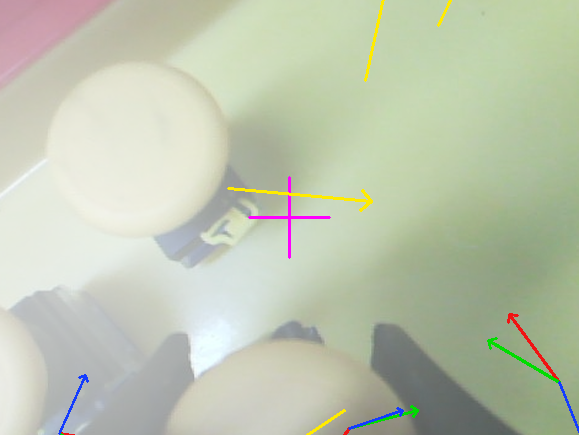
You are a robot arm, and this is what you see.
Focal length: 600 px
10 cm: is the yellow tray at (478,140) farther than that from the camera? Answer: Yes
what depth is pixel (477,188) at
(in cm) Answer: ~19.6 cm
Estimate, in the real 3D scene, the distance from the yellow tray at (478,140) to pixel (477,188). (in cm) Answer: ~1.6 cm
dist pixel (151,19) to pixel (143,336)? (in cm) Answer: ~10.1 cm
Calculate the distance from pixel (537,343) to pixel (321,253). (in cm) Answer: ~7.1 cm
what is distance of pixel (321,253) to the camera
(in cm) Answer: ~19.5 cm
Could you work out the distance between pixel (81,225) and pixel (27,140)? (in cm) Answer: ~3.2 cm
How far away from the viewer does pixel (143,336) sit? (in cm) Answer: ~19.4 cm
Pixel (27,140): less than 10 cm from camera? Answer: No
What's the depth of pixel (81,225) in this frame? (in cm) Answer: ~20.1 cm
